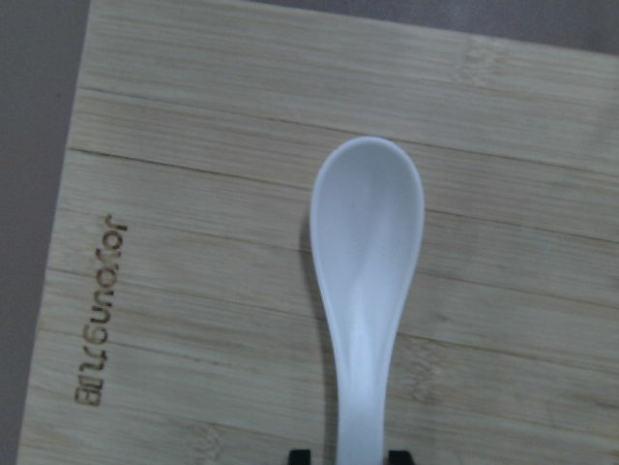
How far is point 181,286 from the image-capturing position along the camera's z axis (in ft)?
0.537

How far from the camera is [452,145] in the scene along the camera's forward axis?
6.23 inches

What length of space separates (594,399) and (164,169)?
0.173 metres

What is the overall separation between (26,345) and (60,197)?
6.2 centimetres

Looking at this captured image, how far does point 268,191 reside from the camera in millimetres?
162

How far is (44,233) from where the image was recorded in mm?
176

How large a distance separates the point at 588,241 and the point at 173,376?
155 mm

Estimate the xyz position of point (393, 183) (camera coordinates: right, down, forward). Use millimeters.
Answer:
(27, -16, 147)

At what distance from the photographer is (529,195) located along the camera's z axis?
0.157 meters

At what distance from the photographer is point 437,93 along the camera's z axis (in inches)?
6.24

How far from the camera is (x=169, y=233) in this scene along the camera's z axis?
0.537ft

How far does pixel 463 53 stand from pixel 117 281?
0.149 metres

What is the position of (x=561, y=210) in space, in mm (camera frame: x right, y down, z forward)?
(87, -7, 156)

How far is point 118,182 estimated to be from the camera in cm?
16.5

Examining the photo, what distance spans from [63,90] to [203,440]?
0.144 meters

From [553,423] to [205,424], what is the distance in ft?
0.406

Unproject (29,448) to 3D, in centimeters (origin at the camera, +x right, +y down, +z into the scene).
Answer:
(-10.6, 8.2, 16.7)

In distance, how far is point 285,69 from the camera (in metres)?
0.161
